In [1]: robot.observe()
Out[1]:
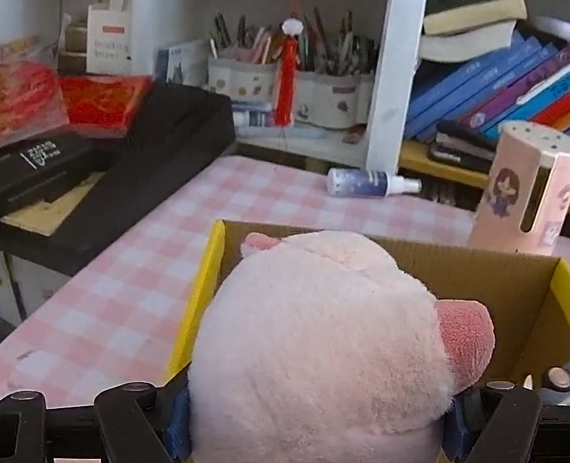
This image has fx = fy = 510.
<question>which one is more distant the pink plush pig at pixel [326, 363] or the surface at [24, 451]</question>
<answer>pink plush pig at pixel [326, 363]</answer>
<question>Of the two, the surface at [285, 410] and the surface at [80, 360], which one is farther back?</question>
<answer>surface at [80, 360]</answer>
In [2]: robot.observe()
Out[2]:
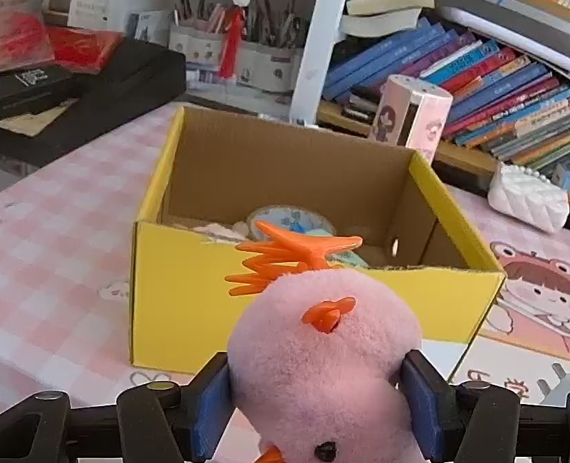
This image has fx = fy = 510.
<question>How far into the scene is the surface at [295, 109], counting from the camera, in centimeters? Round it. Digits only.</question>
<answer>80</answer>
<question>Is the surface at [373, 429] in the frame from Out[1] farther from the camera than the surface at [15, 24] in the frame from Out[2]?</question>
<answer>no</answer>
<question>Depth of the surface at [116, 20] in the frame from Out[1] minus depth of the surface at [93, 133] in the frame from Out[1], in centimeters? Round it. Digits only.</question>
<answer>18</answer>
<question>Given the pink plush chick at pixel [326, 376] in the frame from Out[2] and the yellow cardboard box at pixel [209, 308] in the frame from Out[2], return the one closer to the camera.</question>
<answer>pink plush chick</answer>
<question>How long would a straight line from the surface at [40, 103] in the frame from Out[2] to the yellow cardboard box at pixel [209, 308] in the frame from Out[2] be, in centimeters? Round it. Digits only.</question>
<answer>49</answer>
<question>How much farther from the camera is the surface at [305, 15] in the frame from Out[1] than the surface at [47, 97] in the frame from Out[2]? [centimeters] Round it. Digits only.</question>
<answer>23</answer>
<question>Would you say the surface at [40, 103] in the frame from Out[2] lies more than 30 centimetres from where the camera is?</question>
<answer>yes</answer>
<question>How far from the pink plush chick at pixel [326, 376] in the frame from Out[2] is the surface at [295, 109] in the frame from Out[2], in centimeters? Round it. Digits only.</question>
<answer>72</answer>
